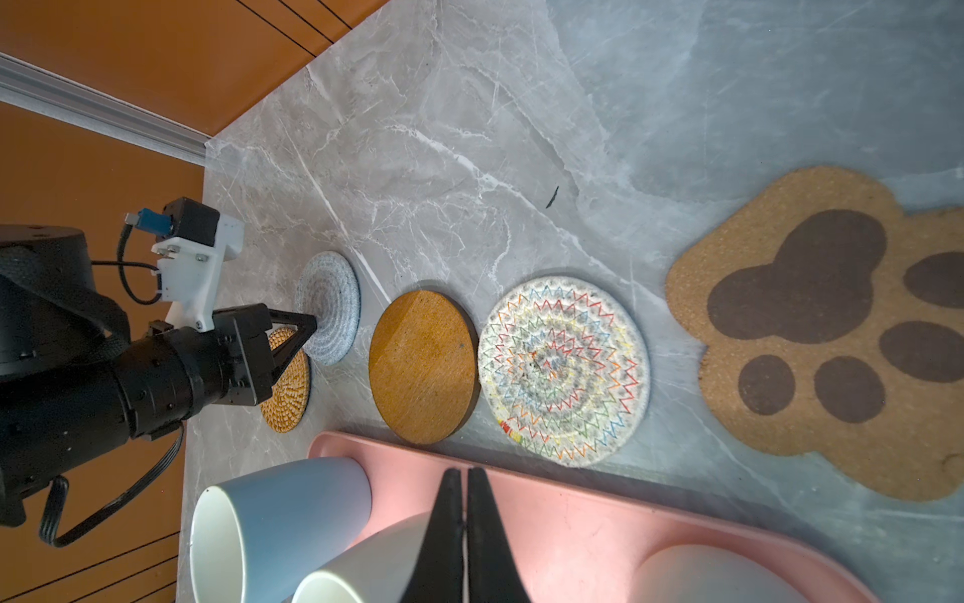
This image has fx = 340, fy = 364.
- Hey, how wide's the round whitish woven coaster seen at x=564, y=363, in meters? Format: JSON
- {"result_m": 0.104}
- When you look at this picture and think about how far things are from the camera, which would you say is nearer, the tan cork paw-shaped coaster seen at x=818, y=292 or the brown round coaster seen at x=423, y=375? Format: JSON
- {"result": "tan cork paw-shaped coaster"}
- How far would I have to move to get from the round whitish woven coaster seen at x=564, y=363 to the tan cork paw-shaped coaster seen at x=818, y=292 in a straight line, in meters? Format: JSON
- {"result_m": 0.117}
